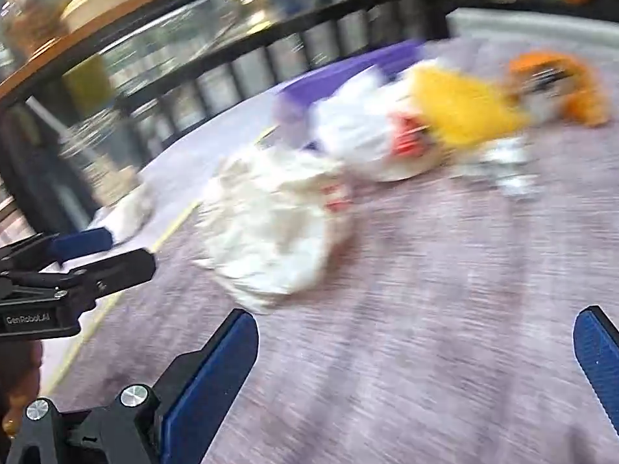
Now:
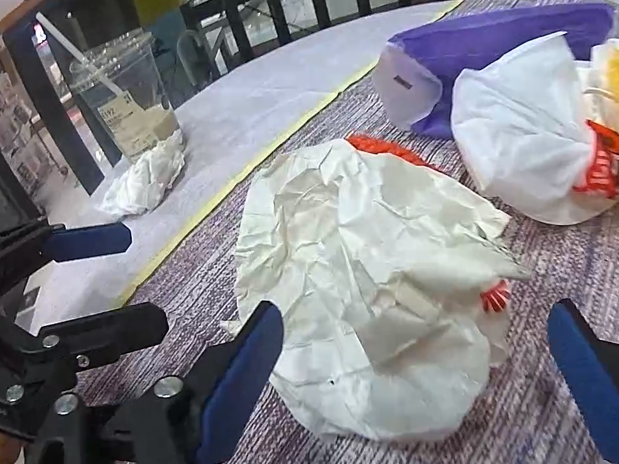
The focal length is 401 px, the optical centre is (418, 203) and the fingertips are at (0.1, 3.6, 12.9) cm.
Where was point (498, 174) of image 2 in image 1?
[342, 154]
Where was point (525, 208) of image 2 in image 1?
[369, 173]
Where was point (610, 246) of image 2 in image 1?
[431, 186]
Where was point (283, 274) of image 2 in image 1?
[227, 223]
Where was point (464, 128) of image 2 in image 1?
[319, 132]
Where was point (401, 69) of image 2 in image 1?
[289, 111]
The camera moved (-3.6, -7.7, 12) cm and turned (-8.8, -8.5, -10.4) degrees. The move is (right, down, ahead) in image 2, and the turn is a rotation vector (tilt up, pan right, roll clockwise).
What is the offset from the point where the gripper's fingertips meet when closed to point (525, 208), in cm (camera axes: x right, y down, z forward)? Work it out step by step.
In image 1: (369, 173)
Lens distortion: small
Without the rotation = (369, 173) rotated by (8.8, 8.5, 10.4) degrees = (440, 107)
Disparity in y = 107 - 208 = -101 px
Pixels from centre = 107 - 203 = -96 px
Depth = (focal length × move down - pixels from centre × move ahead) / disparity = (401 × (-7.7) - (-96) × 12) / (-101) = (-3087.7 - (-1152)) / (-101) = -1935.7 / (-101) = 19.2 cm
Right of the camera ≈ 5.3 cm
Down from the camera ≈ 0.3 cm
Offset = (right, down, depth) - fingertips = (5.3, 0.3, 19.2) - (0.1, 3.6, 12.9) = (5.2, -3.3, 6.3) cm
If I closed now, would that point be between the fingertips? no
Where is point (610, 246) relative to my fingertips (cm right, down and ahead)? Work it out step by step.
In image 1: (431, 186)
Lens distortion: noticeable, but triangulation still works here
Without the rotation = (431, 186) rotated by (8.8, 8.5, 10.4) degrees = (501, 131)
Disparity in y = 131 - 246 = -115 px
Pixels from centre = 131 - 203 = -72 px
Depth = (focal length × move down - pixels from centre × move ahead) / disparity = (401 × (-7.7) - (-72) × 12) / (-115) = (-3087.7 - (-864)) / (-115) = -2223.7 / (-115) = 19.3 cm
Right of the camera ≈ 10.1 cm
Down from the camera ≈ 2.3 cm
Offset = (right, down, depth) - fingertips = (10.1, 2.3, 19.3) - (0.1, 3.6, 12.9) = (10.0, -1.3, 6.4) cm
If I closed now, would that point be between the fingertips? no
